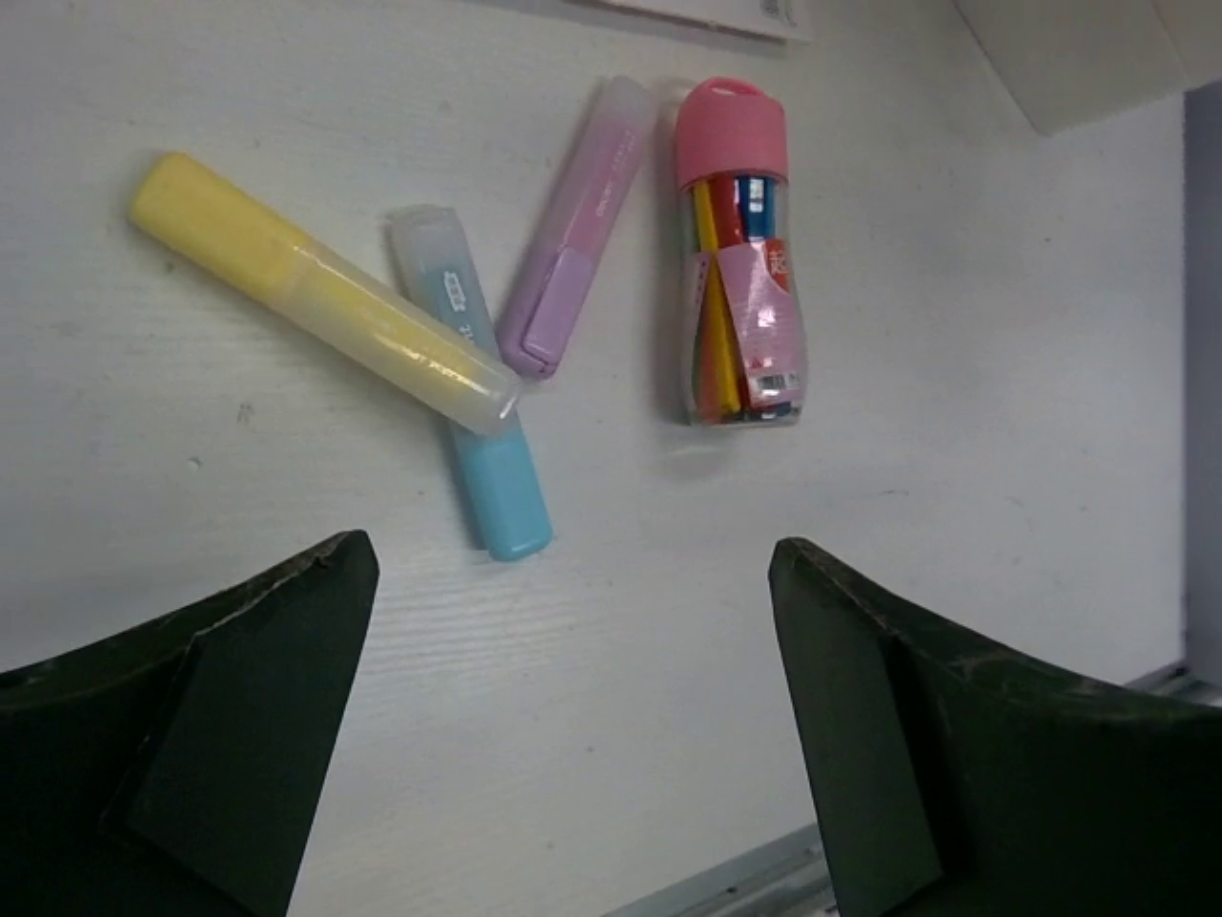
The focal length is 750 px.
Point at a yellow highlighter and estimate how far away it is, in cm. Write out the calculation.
Location: (184, 205)
Edges: (308, 329), (350, 263)
Size in the image = sqrt((350 - 308)**2 + (329 - 263)**2) = 78 px
Physical size ~ 2.2 cm
Distance = focal length * physical size / size in the image = 750 * 2.2 / 78 = 21.2 cm
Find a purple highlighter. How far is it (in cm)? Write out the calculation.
Location: (566, 249)
Edges: (545, 214), (605, 239)
Size in the image = sqrt((605 - 545)**2 + (239 - 214)**2) = 65 px
Physical size ~ 2.3 cm
Distance = focal length * physical size / size in the image = 750 * 2.3 / 65 = 26.5 cm
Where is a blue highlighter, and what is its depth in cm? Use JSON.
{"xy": [430, 249], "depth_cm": 23.6}
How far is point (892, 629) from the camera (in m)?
0.09
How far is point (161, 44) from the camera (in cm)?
20.5
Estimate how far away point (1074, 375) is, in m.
0.48
